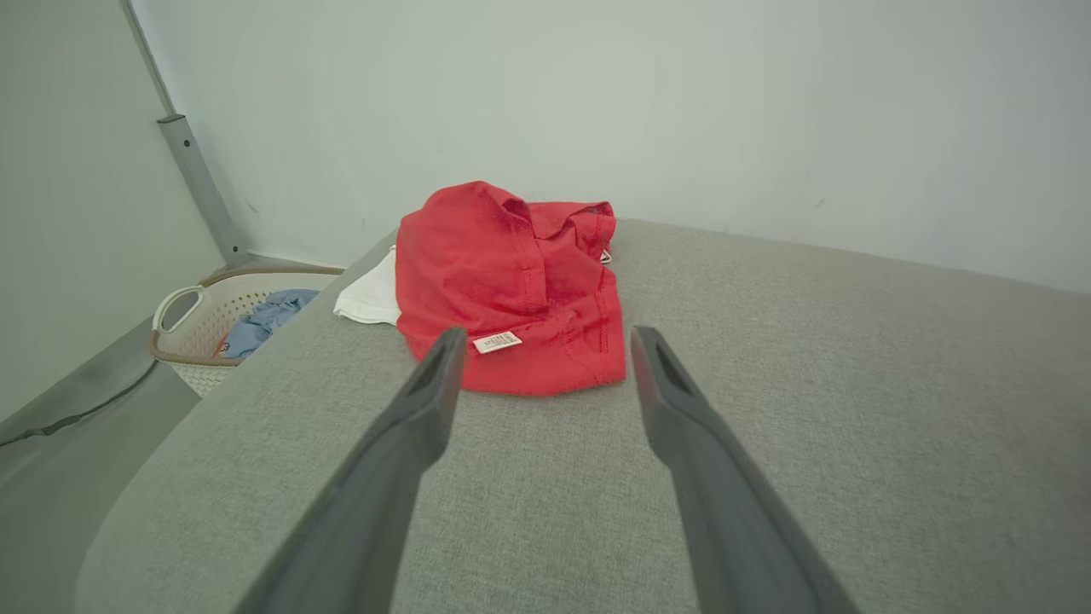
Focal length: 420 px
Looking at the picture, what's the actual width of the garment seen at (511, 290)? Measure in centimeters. 18 centimeters.
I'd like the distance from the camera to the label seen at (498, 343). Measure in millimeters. 275 millimeters.
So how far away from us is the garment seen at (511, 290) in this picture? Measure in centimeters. 31 centimeters.
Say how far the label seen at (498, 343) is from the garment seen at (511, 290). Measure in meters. 0.05 meters.
